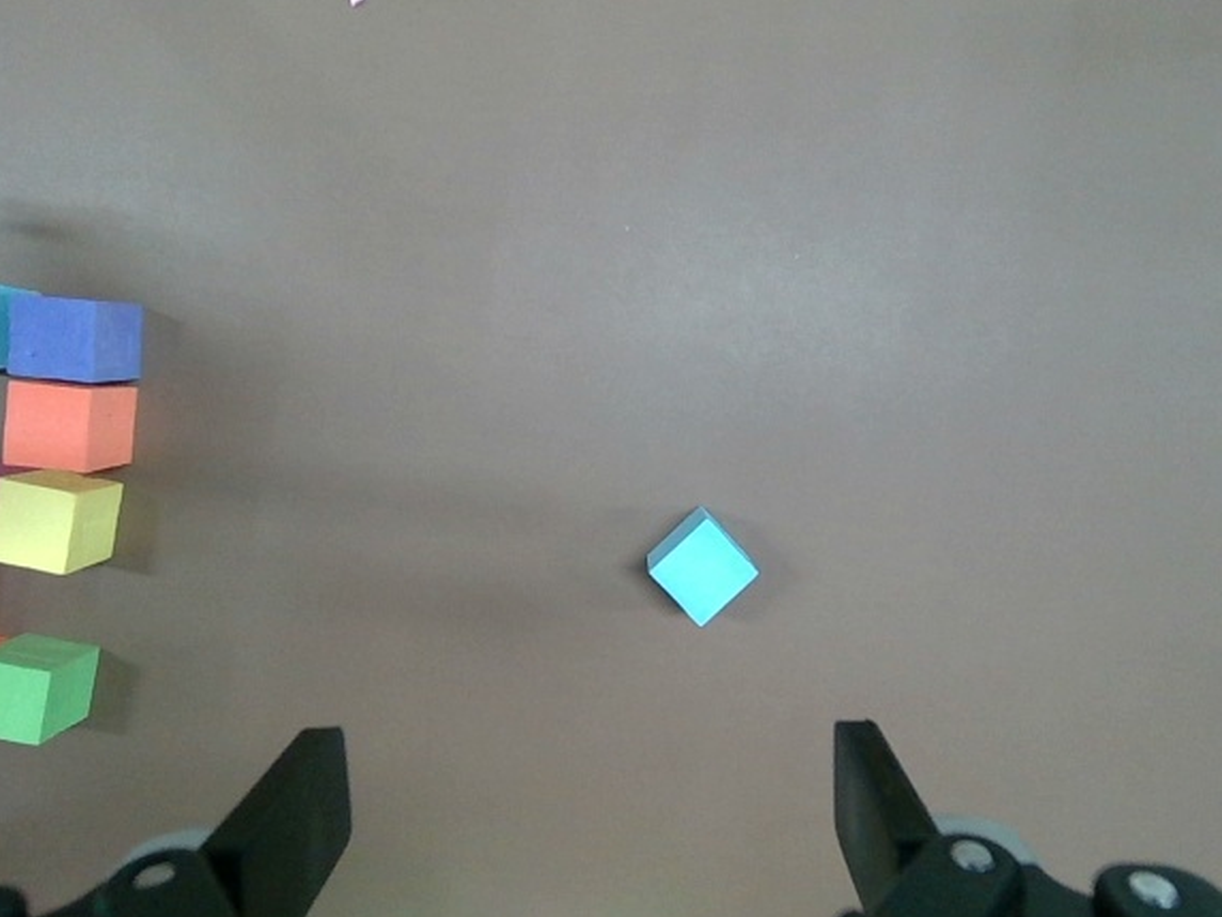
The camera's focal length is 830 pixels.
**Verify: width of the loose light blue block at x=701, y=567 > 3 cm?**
Yep.

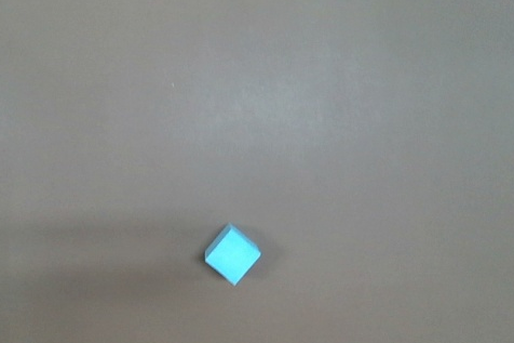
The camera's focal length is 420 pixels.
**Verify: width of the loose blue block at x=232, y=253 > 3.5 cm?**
Yep.

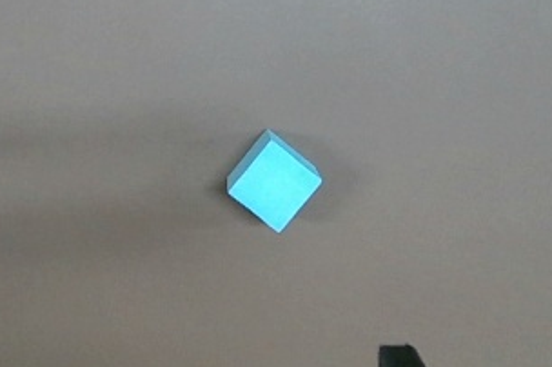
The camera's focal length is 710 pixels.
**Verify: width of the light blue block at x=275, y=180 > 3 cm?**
Yep.

